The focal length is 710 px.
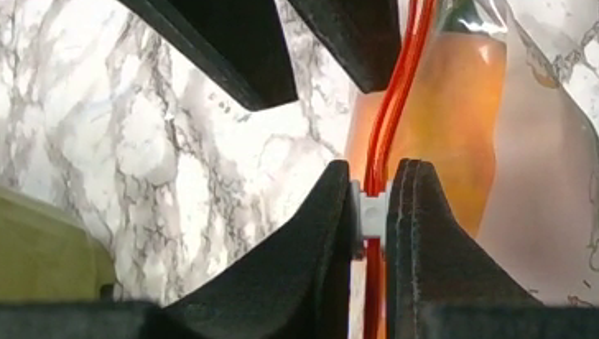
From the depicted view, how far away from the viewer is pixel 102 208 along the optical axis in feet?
1.74

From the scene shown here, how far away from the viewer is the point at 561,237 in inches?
6.85

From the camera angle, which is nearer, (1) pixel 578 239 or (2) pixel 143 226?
(1) pixel 578 239

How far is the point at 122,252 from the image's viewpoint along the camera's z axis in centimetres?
50.6

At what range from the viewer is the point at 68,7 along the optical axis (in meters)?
0.63

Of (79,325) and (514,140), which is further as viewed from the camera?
(514,140)

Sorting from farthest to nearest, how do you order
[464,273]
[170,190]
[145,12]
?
[170,190]
[145,12]
[464,273]

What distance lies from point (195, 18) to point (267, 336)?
0.11m

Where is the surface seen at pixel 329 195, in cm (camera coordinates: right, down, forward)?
(0.6, 0.4, 12.3)

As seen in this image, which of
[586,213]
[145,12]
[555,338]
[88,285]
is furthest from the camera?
[88,285]

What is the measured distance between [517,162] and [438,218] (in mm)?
66

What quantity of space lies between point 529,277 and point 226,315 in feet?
0.37

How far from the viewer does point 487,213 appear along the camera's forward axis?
6.39 inches

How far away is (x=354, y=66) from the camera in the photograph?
5.92 inches

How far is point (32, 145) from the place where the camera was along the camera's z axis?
58.9cm

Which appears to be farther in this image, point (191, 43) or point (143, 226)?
point (143, 226)

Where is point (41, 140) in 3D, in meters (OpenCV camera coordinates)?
(-0.195, -0.024, 0.586)

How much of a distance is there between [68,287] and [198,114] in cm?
13.9

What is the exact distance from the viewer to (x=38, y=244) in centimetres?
43.9

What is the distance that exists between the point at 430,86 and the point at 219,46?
49 millimetres

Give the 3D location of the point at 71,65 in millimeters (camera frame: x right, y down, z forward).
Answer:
(-180, -85, 600)

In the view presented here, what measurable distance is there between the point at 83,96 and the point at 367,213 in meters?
0.48

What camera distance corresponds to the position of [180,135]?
1.691 feet
